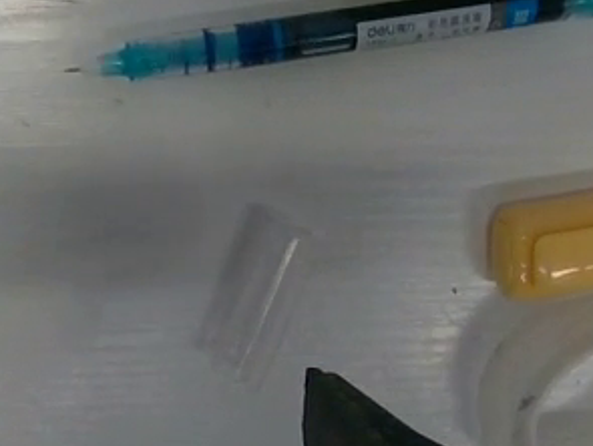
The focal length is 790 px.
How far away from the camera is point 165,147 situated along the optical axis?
0.606ft

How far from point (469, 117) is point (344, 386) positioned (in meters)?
0.089

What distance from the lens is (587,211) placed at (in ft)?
0.649

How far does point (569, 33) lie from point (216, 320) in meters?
0.107

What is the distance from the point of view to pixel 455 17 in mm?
184

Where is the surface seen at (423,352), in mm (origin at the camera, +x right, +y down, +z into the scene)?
(32, 34, 211)

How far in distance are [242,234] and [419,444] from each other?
0.097m

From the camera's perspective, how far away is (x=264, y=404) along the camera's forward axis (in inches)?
8.09

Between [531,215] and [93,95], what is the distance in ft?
0.348

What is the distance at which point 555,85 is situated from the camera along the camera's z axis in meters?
0.201

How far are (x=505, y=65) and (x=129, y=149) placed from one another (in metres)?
0.090

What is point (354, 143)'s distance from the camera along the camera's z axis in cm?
19.4

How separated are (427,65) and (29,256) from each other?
0.340ft

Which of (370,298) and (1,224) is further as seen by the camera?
(370,298)

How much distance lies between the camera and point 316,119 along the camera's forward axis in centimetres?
19.1

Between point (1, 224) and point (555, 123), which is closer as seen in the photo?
point (1, 224)

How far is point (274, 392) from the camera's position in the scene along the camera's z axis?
0.673 feet

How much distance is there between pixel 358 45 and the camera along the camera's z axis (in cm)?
18.2

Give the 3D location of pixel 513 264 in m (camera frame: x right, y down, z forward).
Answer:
(0.051, 0.010, 0.197)

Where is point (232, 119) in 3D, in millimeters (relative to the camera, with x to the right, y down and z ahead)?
(-15, -24, 187)
